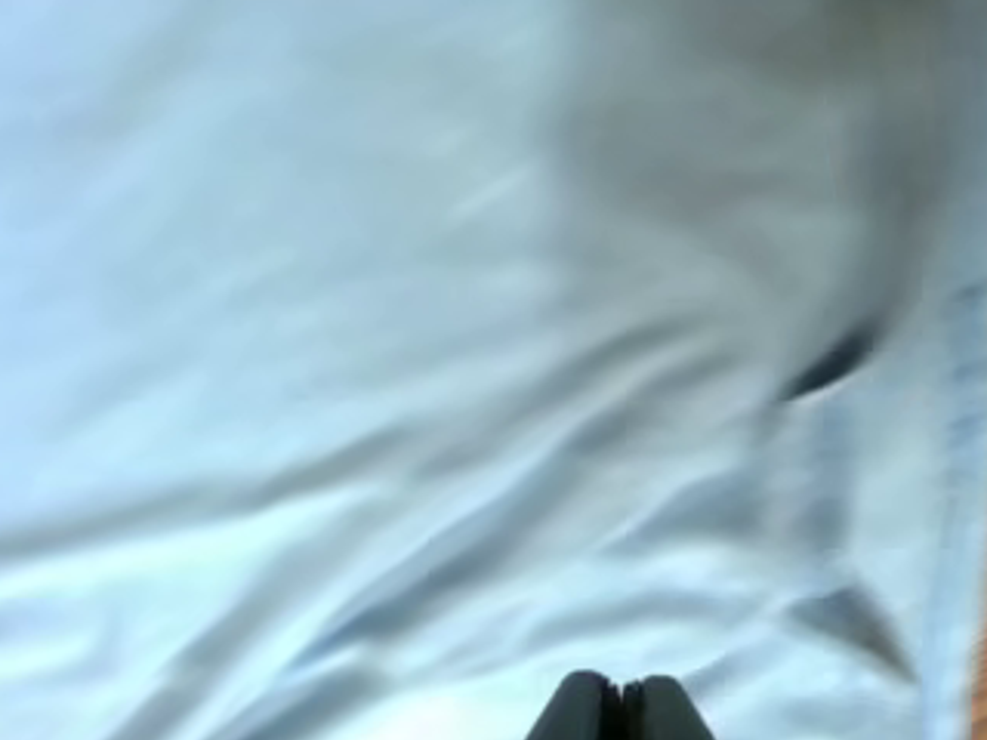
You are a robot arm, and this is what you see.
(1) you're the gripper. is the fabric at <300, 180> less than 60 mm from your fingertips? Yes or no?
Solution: No.
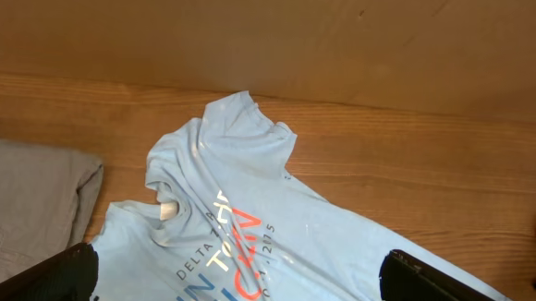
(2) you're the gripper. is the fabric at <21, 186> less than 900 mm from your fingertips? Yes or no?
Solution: Yes.
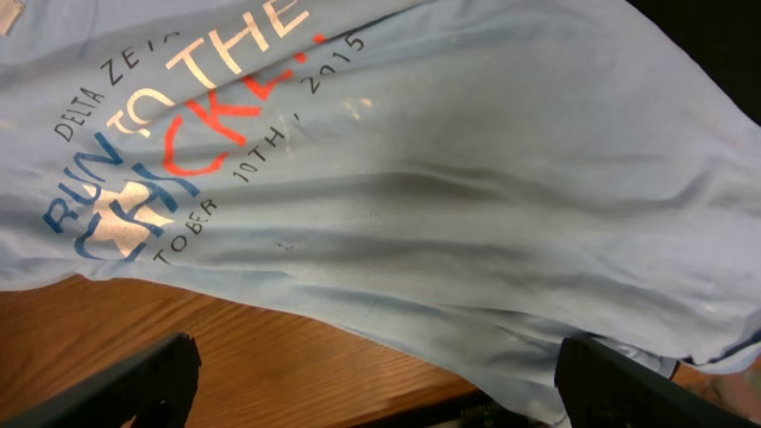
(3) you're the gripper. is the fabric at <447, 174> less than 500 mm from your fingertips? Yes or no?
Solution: Yes.
